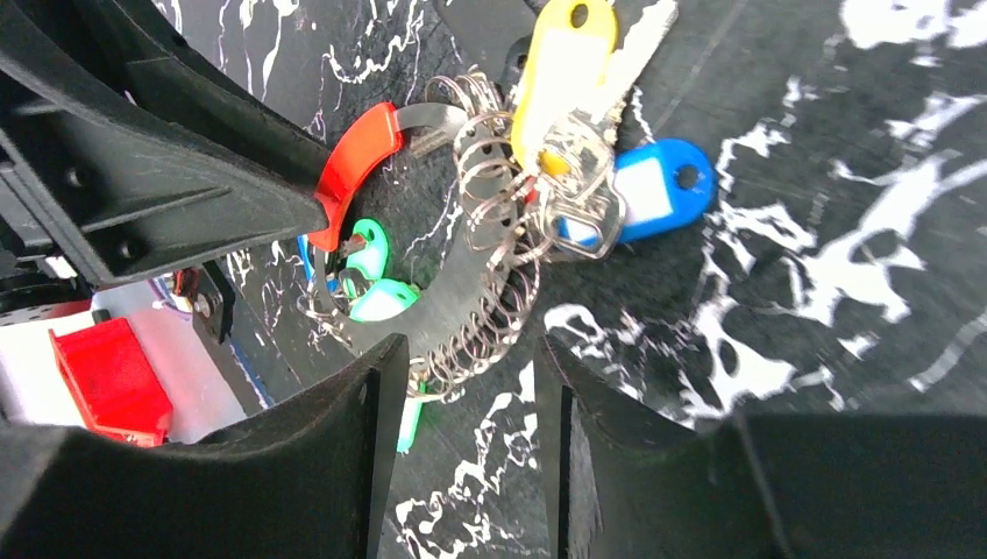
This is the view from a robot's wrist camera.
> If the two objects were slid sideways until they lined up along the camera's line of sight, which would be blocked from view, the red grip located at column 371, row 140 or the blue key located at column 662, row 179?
the red grip
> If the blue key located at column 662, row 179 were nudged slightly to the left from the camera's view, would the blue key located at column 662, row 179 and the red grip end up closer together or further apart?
closer together
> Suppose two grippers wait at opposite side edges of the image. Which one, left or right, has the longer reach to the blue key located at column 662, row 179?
left
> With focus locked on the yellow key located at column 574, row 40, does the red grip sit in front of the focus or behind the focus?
behind the focus
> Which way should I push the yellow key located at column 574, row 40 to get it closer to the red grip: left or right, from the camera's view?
left
